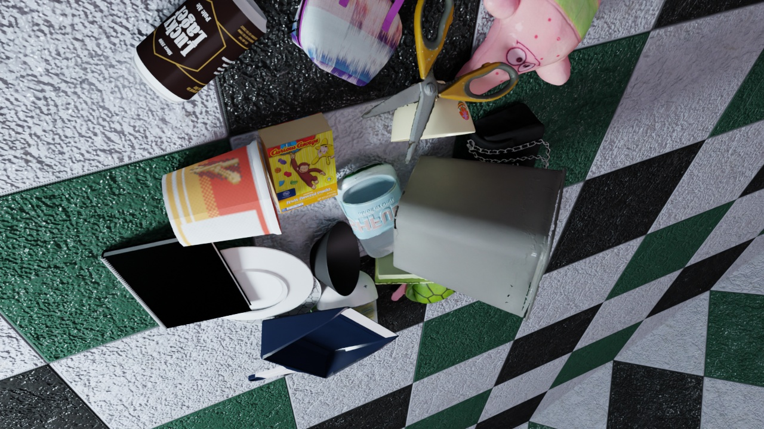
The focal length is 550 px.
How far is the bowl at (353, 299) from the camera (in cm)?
99.4
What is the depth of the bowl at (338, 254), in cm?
92.1
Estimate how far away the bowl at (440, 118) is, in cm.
76.1
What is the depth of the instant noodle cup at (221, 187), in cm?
70.0
